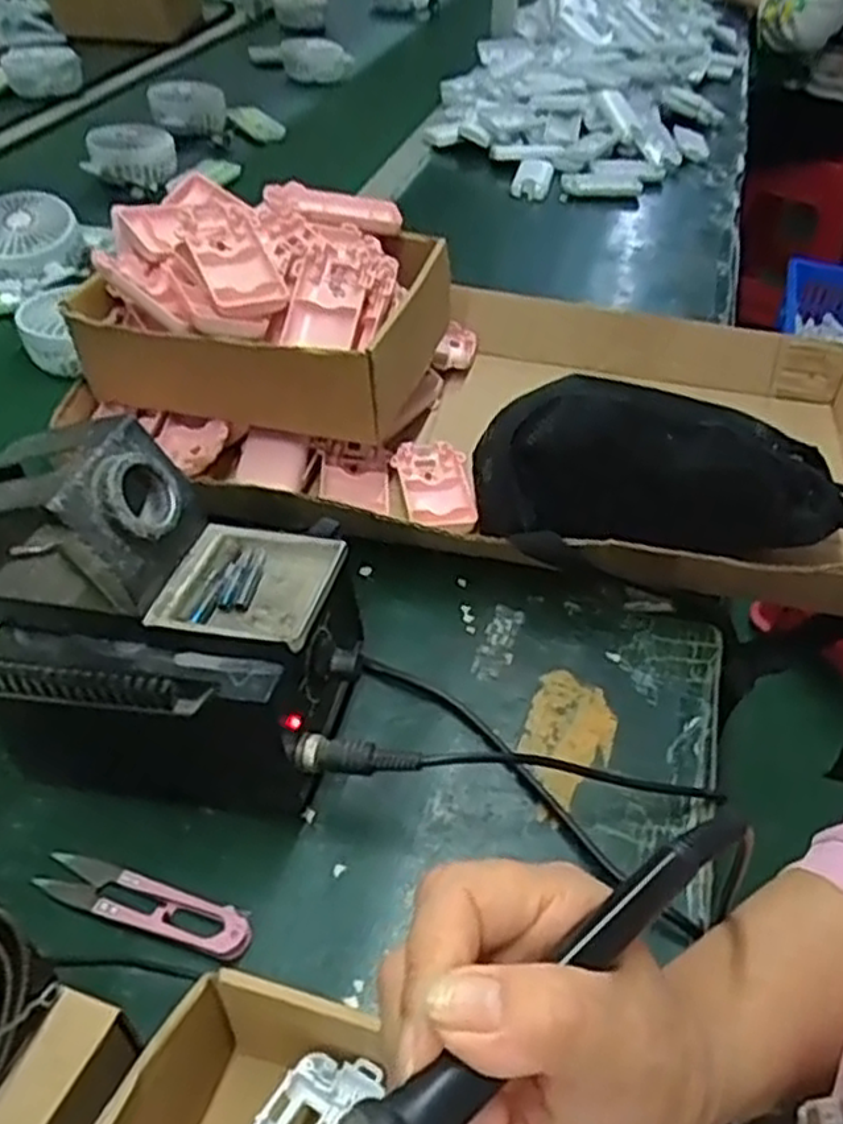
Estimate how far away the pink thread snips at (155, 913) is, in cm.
39.3
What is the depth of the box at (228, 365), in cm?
62.9
